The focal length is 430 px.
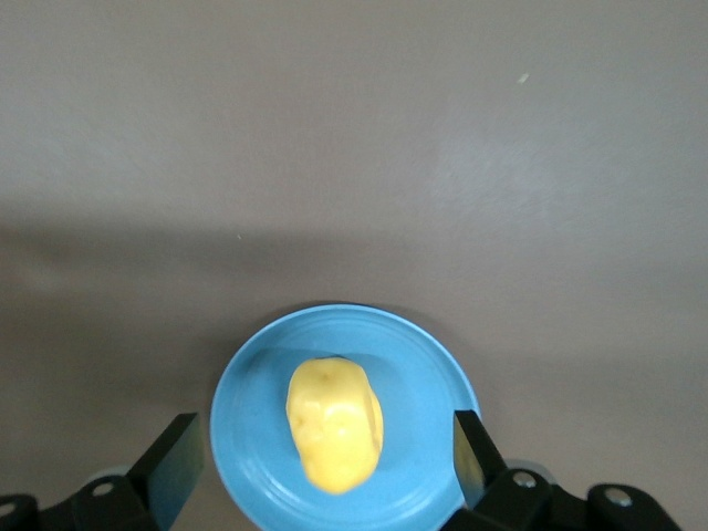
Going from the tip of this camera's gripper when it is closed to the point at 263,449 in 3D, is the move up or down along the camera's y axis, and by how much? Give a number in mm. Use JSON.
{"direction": "down", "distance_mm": 80}

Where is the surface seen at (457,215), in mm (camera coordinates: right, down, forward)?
(71, -37, 302)

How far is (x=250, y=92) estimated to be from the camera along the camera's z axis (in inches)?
11.88

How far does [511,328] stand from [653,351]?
10.2 cm

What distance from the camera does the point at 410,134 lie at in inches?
11.73

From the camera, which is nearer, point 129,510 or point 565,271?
point 129,510

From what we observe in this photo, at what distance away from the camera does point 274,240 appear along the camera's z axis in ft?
1.03

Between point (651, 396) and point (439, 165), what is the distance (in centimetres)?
22.8

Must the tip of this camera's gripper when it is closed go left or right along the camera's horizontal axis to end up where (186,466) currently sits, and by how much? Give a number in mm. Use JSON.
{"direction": "left", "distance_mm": 44}

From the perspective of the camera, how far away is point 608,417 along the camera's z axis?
1.025 ft

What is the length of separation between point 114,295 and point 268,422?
0.500 feet

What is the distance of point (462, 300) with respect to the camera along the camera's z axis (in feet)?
1.01

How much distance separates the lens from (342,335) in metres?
0.31

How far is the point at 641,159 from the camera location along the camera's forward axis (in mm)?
290

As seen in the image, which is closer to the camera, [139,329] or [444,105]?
[444,105]

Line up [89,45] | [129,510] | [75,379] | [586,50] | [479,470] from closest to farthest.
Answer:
[129,510]
[479,470]
[586,50]
[89,45]
[75,379]

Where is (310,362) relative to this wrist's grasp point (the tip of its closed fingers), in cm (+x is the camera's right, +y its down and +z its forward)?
(-2.1, 0.5, 12.9)

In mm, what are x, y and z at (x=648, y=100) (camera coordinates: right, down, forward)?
(196, -113, 285)

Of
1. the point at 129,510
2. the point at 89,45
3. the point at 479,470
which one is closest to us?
the point at 129,510

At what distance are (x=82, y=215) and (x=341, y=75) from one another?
21.9cm

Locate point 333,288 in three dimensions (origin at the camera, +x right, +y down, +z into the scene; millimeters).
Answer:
(-17, 15, 314)

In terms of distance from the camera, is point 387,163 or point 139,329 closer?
point 387,163

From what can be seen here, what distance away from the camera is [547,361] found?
1.019 feet

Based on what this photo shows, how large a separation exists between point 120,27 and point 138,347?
0.24 m

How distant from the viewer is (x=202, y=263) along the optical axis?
31.9 centimetres

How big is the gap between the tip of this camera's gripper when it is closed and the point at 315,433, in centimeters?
11.6

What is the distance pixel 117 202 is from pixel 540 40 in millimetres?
321
